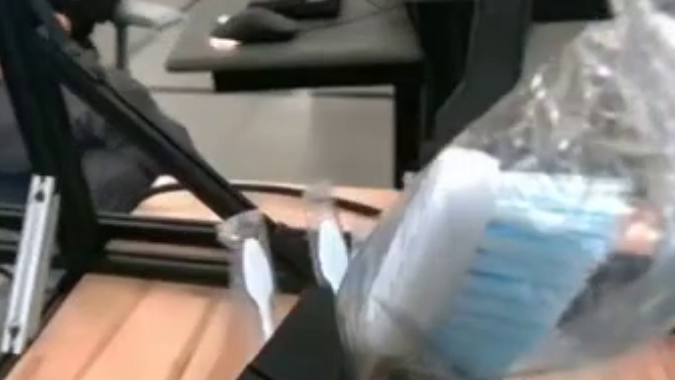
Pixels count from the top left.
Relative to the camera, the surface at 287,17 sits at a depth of 0.990 meters.
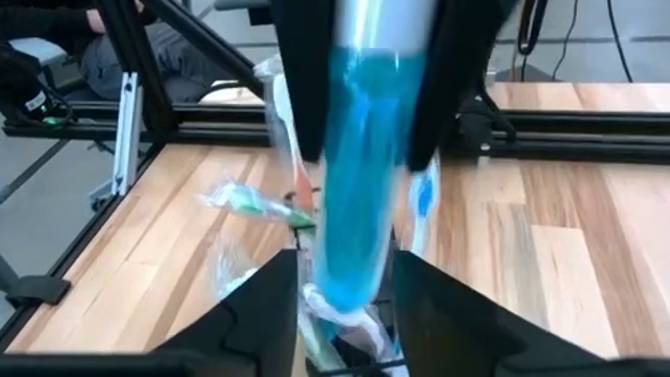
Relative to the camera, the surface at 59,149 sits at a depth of 2.048 meters.
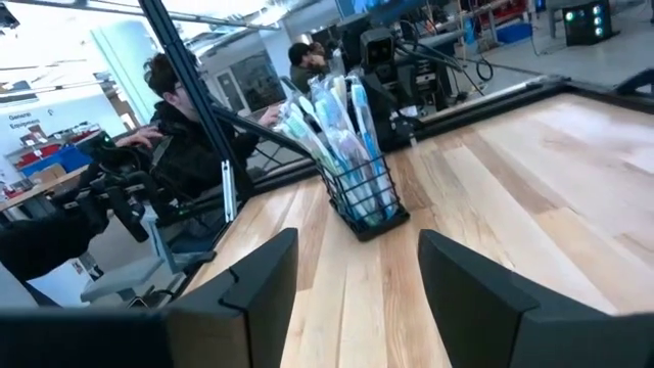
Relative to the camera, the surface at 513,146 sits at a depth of 0.535 meters.
